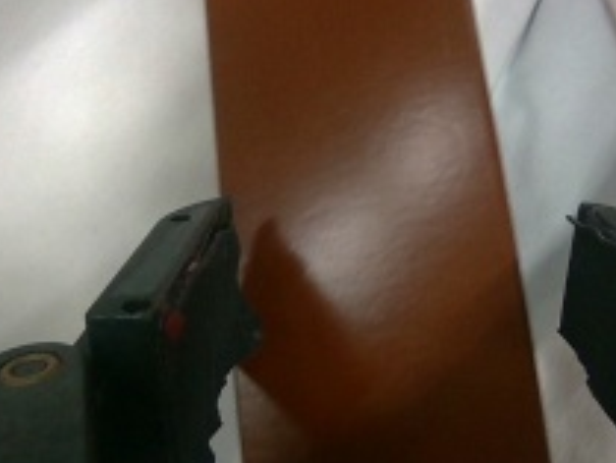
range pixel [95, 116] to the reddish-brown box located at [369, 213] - 4.7 inches
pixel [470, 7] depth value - 4.5 inches
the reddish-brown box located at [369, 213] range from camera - 3.7 inches
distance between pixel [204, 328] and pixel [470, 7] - 2.9 inches
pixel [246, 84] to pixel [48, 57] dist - 3.5 inches
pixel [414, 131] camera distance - 4.4 inches
